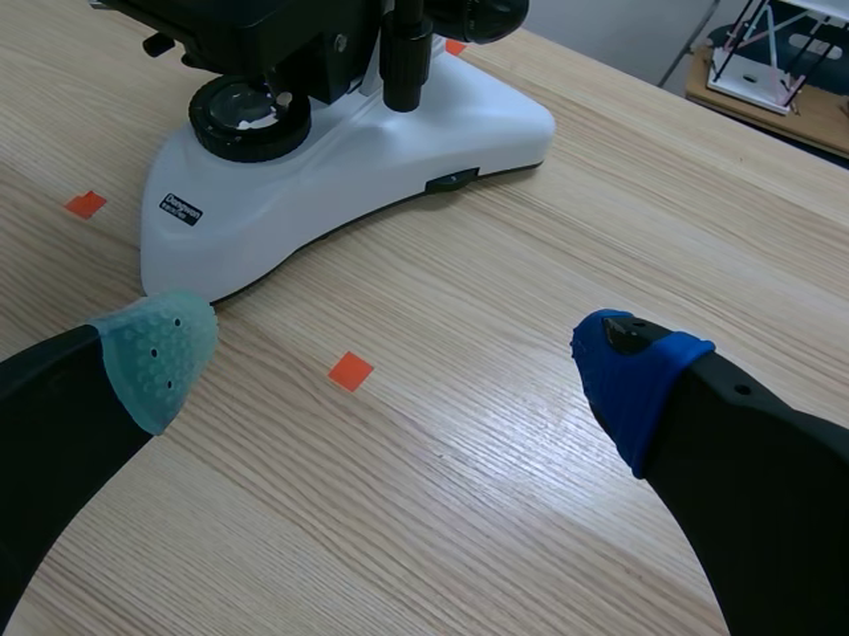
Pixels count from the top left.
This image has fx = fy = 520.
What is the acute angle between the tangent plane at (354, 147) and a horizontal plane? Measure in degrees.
38°
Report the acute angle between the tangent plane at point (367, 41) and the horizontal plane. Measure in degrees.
82°
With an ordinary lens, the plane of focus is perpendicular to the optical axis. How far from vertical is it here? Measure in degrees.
59°
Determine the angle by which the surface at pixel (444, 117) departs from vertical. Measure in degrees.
74°
